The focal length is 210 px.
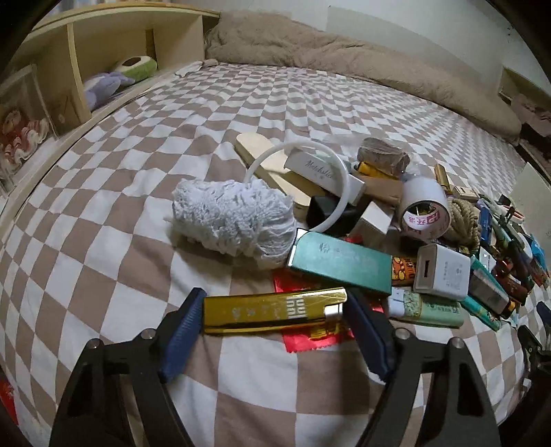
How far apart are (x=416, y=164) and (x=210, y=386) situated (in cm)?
35.2

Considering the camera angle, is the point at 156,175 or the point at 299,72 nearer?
the point at 156,175

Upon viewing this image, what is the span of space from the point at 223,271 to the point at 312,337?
0.063 meters

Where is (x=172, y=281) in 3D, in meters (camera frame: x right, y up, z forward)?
(-0.060, -0.027, 0.113)

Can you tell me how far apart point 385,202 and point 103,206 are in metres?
0.235

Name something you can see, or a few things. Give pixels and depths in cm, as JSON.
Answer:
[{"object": "checkered bed sheet", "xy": [120, 206], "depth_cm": 14.4}, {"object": "gold lighter", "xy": [273, 310], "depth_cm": 10.0}, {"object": "red wrapper", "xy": [310, 339], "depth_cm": 9.9}, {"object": "teal box", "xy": [339, 264], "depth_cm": 11.4}]

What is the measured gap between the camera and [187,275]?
0.117m

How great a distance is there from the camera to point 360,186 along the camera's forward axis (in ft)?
0.440

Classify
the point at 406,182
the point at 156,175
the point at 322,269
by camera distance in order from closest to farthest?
1. the point at 322,269
2. the point at 406,182
3. the point at 156,175

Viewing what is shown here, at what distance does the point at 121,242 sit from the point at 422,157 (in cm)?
40.6

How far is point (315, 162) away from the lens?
14.9cm

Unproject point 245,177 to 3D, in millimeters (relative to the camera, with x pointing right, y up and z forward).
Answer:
(-23, 48, 167)

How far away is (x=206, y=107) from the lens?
30.1 cm

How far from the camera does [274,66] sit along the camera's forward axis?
0.655m

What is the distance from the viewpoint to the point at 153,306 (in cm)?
10.2

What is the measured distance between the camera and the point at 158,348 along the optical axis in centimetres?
6.4

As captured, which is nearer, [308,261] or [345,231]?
[308,261]

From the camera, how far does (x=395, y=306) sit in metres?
0.106
